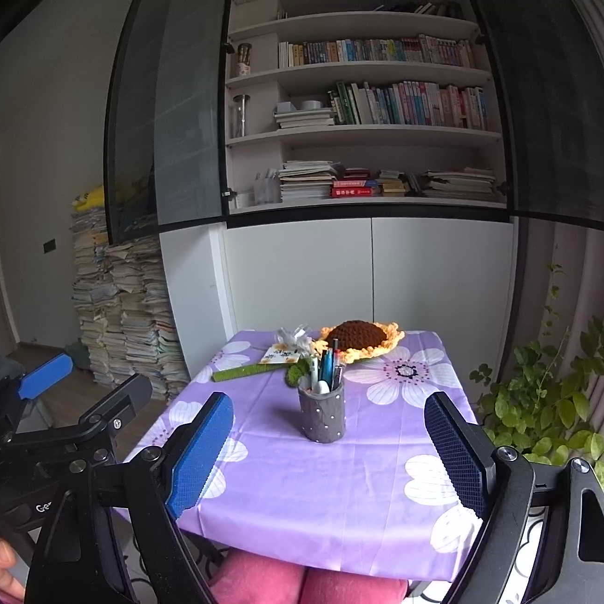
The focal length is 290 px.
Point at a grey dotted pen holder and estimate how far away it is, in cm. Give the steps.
Position in the image: (322, 415)
Opposite edges: (301, 410), (344, 408)
Apparent size = √((344 − 301)² + (410 − 408)²) = 43 px
Real size ≈ 6.4 cm
Depth = focal length × real size ÷ apparent size = 290 × 6.4 ÷ 43 = 43.2 cm
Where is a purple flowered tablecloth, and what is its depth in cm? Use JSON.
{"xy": [332, 474], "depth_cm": 36.3}
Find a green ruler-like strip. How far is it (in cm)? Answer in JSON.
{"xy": [244, 372], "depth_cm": 61.0}
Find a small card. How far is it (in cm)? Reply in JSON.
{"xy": [281, 356], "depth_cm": 63.8}
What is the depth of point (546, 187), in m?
0.611
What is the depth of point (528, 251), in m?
0.857
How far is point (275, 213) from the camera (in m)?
0.937
